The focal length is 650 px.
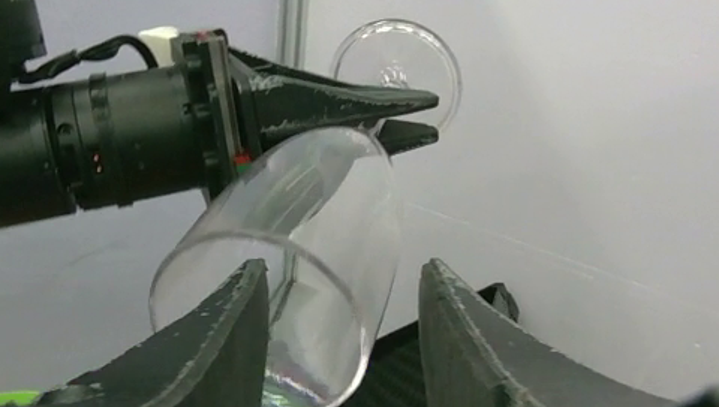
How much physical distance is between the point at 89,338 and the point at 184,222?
20.0 cm

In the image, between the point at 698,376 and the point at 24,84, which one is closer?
the point at 24,84

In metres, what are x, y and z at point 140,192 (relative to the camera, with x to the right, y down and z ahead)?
(-0.092, -0.005, 0.270)

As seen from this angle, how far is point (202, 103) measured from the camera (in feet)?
0.842

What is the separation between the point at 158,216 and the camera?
88.3 cm

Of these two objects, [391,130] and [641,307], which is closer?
[391,130]

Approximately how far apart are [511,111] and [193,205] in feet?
1.510

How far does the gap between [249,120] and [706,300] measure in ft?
1.787

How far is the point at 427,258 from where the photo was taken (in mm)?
852

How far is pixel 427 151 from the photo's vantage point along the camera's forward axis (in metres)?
0.829

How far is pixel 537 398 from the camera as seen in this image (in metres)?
0.072

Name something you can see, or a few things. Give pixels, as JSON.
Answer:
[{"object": "bowl", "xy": [310, 232]}]

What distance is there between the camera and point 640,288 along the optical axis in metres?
0.668

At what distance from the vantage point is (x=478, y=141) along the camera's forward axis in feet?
2.548

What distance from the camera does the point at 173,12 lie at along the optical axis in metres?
0.812

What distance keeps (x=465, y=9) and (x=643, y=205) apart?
0.990 ft

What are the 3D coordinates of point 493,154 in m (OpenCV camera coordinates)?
(0.157, -0.057, 0.764)

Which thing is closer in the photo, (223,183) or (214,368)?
(214,368)
